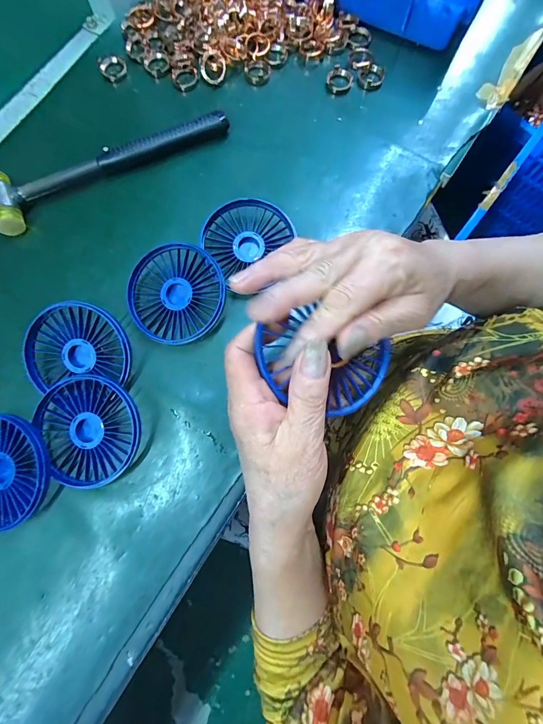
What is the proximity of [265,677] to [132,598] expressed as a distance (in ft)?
0.372

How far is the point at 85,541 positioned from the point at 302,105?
18.05 inches

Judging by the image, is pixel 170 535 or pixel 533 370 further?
pixel 170 535

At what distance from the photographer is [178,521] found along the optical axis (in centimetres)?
27.8

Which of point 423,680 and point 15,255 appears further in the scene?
point 15,255

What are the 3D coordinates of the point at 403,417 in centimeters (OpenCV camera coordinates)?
(9.6, 4.0, 25.0)

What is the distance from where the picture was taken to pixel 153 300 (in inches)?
12.40

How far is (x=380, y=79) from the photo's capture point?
36.4 cm

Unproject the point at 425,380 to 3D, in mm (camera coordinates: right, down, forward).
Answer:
(115, 14, 257)

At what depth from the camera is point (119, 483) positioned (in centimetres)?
28.4

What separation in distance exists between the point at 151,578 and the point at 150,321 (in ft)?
0.691

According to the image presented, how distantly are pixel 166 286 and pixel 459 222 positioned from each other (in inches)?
41.58

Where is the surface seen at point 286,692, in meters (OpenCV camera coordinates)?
(0.010, 0.223, 0.232)

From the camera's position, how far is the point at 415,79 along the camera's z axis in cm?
37.9

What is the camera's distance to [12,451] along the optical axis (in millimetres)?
275

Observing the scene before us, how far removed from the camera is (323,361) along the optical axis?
0.594 feet

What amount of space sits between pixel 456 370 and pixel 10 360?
1.221ft

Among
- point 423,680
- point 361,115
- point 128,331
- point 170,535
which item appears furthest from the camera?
point 361,115

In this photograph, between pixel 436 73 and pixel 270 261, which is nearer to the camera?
pixel 270 261

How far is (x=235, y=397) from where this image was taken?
0.638 ft

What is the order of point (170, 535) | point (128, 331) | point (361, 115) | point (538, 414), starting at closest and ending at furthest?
1. point (538, 414)
2. point (170, 535)
3. point (128, 331)
4. point (361, 115)

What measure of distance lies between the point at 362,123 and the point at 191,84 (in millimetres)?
185

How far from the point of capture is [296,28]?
361mm
